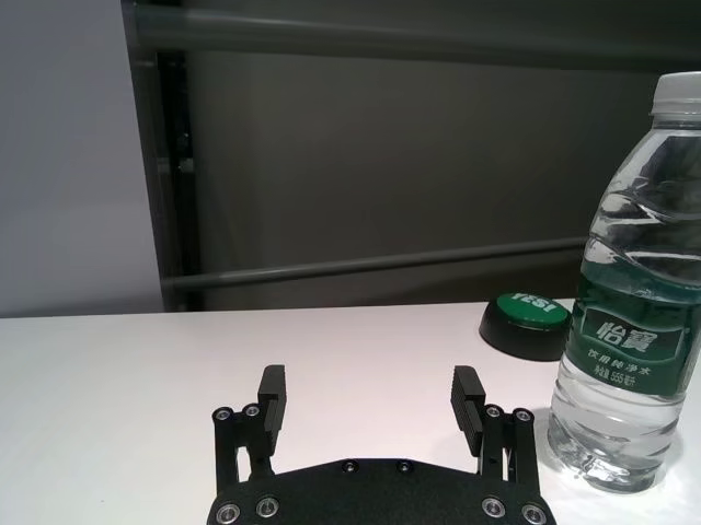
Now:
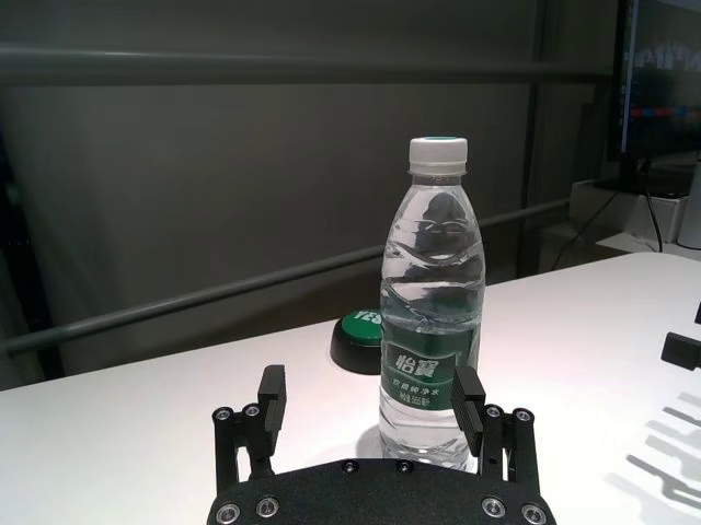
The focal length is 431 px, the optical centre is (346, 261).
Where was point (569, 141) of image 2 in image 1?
out of view
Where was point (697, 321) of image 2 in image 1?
out of view
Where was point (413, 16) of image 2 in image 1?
out of view
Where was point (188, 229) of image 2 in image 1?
[330, 200]
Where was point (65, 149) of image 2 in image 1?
[234, 114]
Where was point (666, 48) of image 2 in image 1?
out of view
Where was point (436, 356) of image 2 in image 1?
[656, 327]
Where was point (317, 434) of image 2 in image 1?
hidden
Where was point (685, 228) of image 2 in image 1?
out of view
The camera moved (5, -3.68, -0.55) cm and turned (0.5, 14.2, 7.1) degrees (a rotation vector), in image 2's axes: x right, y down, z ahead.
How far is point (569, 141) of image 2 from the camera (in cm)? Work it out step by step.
Match in image 1: out of view, so can't triangulate
Estimated depth ≈ 143.2 cm
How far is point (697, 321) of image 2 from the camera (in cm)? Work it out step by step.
Match in image 1: out of view, so can't triangulate
Estimated depth ≈ 32.1 cm
